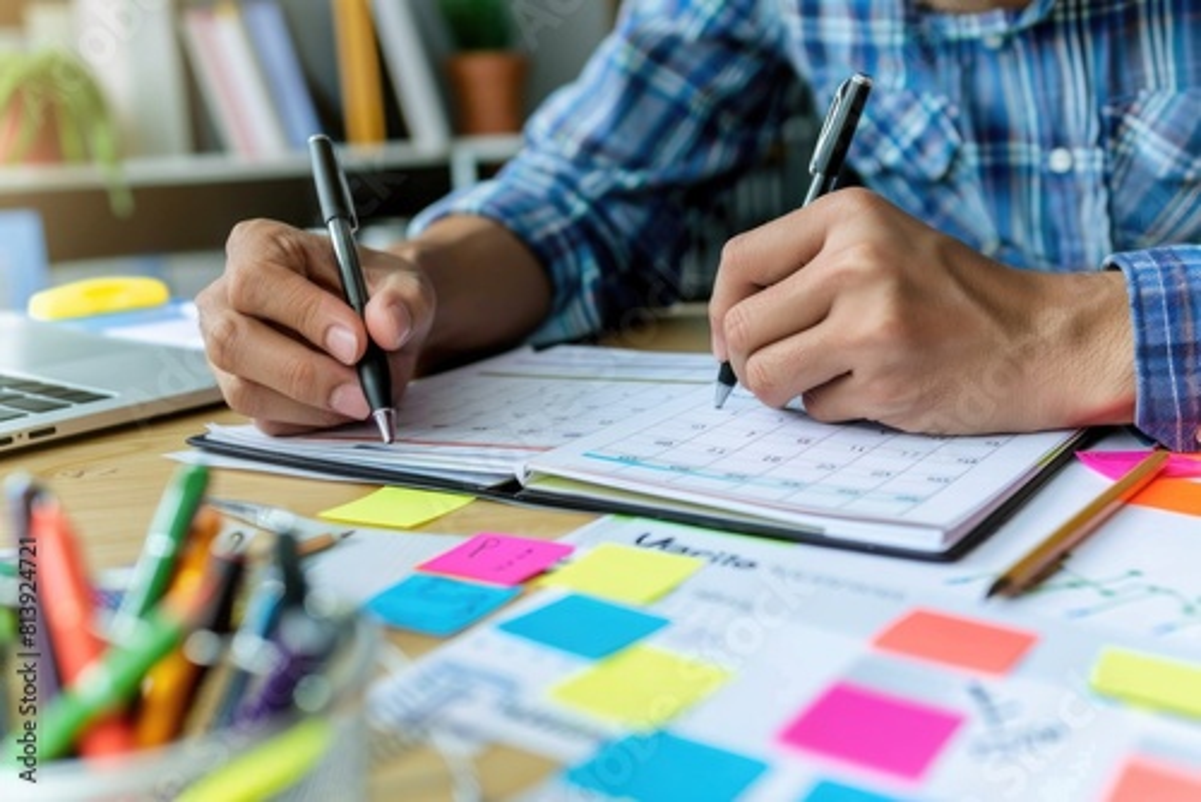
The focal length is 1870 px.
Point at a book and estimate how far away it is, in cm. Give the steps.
Pixel: (676, 455)
Endpoints: (193, 440), (1036, 483)
Apparent span = sqrt((1036 - 193)^2 + (483 - 440)^2) = 844 px
Real span ≈ 33.7 cm
Distance = focal length * real span / apparent span = 1870 * 33.7 / 844 = 74.7 cm
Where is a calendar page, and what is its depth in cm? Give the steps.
Pixel: (805, 469)
Endpoints: (532, 459), (1022, 483)
Apparent span = sqrt((1022 - 532)^2 + (483 - 459)^2) = 491 px
Real span ≈ 18.9 cm
Distance = focal length * real span / apparent span = 1870 * 18.9 / 491 = 72.0 cm
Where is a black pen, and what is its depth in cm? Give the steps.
Pixel: (820, 171)
Endpoints: (716, 407), (863, 75)
Apparent span = sqrt((863 - 716)^2 + (407 - 75)^2) = 363 px
Real span ≈ 16.0 cm
Distance = focal length * real span / apparent span = 1870 * 16.0 / 363 = 82.4 cm
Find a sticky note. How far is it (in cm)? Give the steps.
Pixel: (873, 731)
Endpoints: (791, 723), (949, 738)
Apparent span = sqrt((949 - 791)^2 + (738 - 723)^2) = 159 px
Real span ≈ 4.6 cm
Distance = focal length * real span / apparent span = 1870 * 4.6 / 159 = 54.1 cm
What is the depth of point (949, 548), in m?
0.644
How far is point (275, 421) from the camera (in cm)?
81.3
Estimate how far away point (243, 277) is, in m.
0.820
